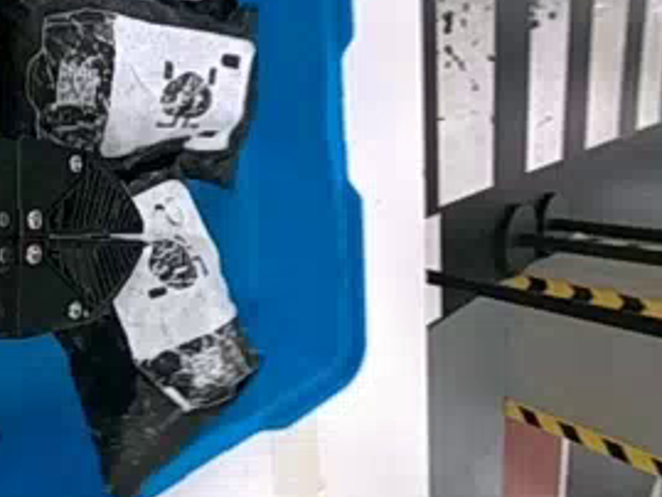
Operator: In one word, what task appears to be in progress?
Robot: Picking
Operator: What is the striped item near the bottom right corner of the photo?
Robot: Yellow and black warning tape
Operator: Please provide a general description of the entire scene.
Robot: A black gripper at the left edge is positioned over plastic packets with white printed areas, set against a blue surface that resembles a bin. To the right, beyond a white band, there are dark horizontal bars, pale vertical panels and striped warning tape.
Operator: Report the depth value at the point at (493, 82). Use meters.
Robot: approximately 2.08 meters
